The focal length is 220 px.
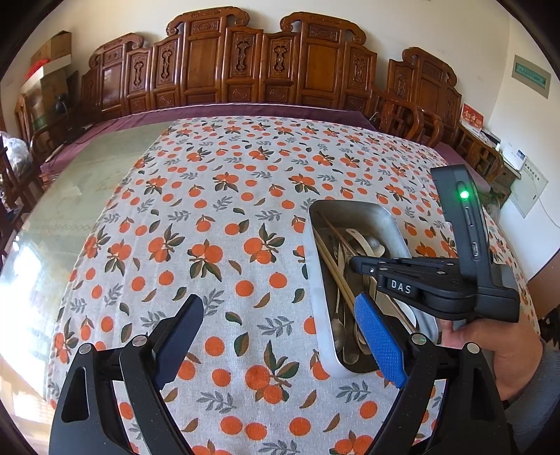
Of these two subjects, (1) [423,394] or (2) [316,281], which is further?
(2) [316,281]

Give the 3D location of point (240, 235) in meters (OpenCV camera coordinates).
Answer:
(-0.053, -0.004, 0.294)

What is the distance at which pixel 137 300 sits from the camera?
213 millimetres

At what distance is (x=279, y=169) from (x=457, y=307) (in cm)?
37.3

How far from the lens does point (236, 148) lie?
45.2 cm

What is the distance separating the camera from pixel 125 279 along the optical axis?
0.748 feet

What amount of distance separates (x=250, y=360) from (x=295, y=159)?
0.386 metres

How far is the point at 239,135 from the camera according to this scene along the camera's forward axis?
501 millimetres

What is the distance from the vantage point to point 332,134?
559 mm

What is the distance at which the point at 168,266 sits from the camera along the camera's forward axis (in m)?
0.250

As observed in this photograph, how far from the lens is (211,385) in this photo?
16.9cm

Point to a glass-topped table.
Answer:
(88, 182)

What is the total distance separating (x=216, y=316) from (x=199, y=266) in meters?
0.070

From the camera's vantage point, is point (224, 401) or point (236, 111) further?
point (236, 111)

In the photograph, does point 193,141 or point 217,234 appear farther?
point 193,141

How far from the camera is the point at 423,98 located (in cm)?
100.8

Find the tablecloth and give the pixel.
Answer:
(217, 210)

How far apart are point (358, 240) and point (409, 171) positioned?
0.369 metres

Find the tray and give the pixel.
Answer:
[315,280]

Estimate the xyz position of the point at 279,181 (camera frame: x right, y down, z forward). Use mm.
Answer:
(-1, -102, 381)
